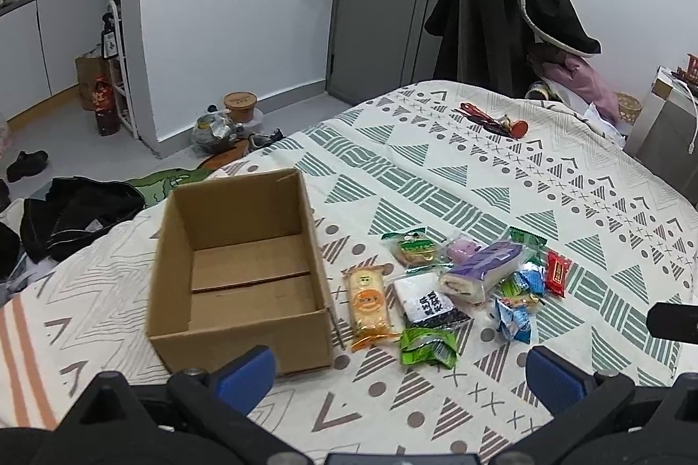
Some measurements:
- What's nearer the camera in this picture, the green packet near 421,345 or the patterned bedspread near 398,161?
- The nearer one is the green packet.
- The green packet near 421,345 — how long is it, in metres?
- Roughly 0.06m at its longest.
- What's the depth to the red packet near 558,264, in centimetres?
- 48cm or so.
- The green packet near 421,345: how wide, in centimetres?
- Somewhere near 3cm.
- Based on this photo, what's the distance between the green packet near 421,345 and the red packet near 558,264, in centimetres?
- Roughly 23cm.
